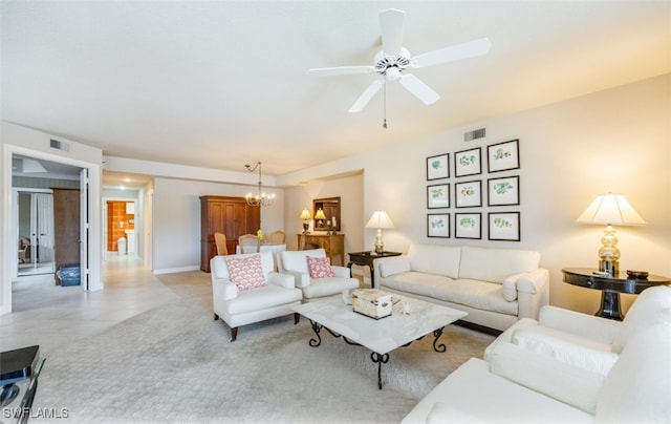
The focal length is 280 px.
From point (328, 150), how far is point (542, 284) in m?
3.88

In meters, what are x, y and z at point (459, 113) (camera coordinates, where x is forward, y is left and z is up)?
(3.57, -1.61, 1.27)

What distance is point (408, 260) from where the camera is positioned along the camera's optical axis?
13.9ft

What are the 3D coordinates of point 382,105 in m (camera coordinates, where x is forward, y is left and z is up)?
(3.29, -0.56, 1.27)

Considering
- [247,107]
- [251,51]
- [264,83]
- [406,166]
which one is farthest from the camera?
[406,166]

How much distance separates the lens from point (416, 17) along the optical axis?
6.05ft

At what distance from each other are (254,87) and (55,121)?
10.0ft

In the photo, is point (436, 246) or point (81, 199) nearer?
point (436, 246)

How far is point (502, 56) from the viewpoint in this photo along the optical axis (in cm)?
230

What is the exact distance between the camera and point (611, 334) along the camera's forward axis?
1748 mm

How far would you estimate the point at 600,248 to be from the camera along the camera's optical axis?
9.61 feet

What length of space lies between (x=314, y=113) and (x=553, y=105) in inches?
113

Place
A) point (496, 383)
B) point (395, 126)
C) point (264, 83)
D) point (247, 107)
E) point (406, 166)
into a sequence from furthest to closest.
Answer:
1. point (406, 166)
2. point (395, 126)
3. point (247, 107)
4. point (264, 83)
5. point (496, 383)

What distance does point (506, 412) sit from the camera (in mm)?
1179

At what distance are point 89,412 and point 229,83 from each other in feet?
9.14

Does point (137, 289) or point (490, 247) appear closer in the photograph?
point (490, 247)

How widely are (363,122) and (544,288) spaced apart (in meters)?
2.93

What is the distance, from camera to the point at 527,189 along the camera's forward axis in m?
3.48

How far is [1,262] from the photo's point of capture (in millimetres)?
3633

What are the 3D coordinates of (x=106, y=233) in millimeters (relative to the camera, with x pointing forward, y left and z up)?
(10648, 8836, -829)

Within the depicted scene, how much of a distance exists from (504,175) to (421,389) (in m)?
2.92

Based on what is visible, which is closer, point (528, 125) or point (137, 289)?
point (528, 125)

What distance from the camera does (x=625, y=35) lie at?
6.75ft
